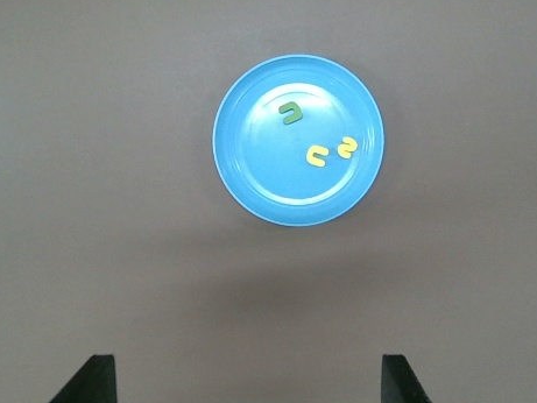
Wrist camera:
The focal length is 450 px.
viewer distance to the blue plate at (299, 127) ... 53.4 centimetres.
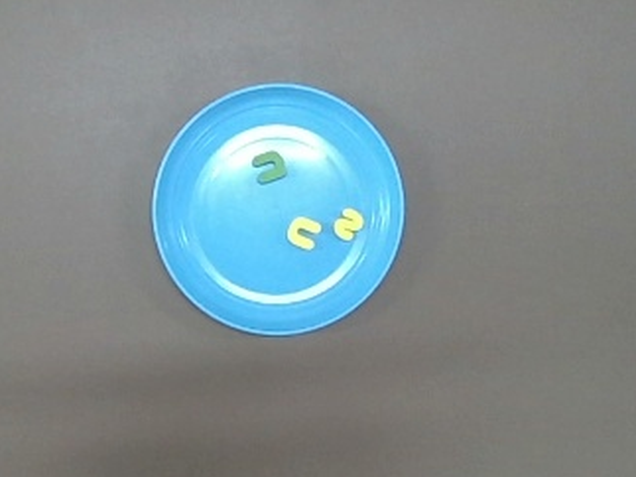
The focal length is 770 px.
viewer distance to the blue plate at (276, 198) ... 61.5 centimetres.
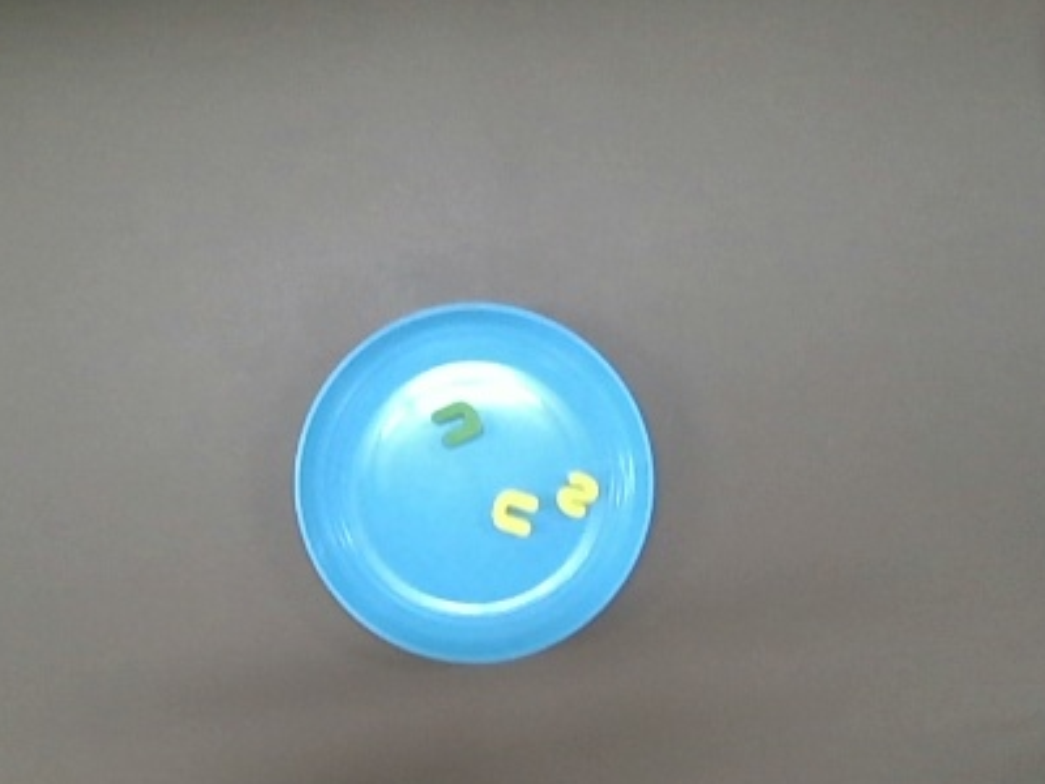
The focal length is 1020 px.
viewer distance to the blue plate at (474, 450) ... 57.1 centimetres.
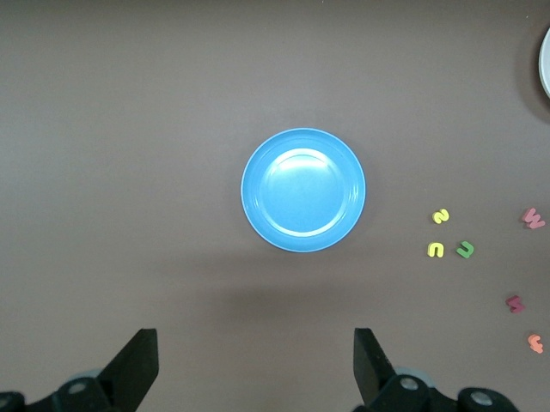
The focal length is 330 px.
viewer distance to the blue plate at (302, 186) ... 54.4 centimetres.
